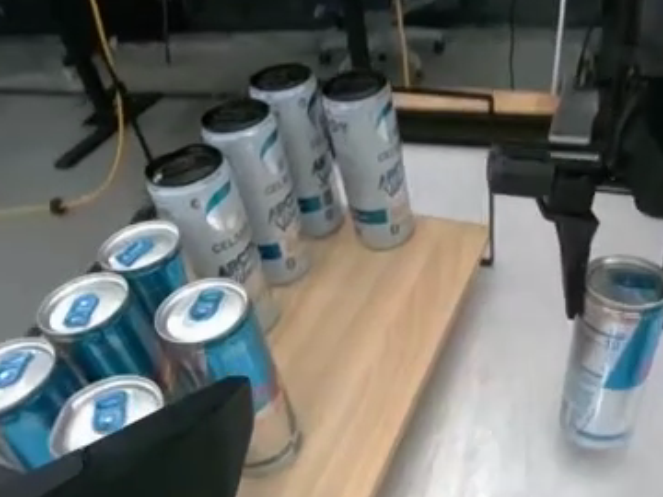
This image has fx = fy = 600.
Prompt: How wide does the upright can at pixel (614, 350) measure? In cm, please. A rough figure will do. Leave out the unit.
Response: 5

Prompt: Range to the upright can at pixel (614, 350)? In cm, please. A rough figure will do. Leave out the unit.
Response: 36

